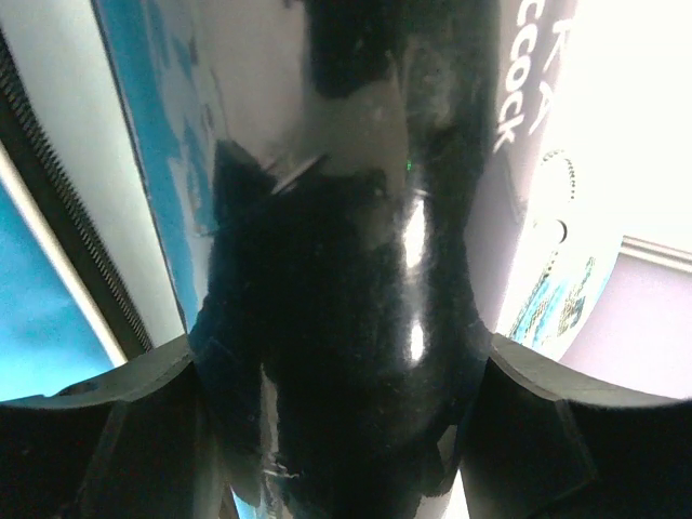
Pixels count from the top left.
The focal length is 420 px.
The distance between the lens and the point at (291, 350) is 6.9 cm.
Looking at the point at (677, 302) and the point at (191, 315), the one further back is the point at (677, 302).
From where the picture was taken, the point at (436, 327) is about 7.1 cm away.
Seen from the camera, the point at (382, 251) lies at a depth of 6.1 cm.
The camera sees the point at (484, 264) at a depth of 7.1 cm.
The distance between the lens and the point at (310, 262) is 6.1 cm.
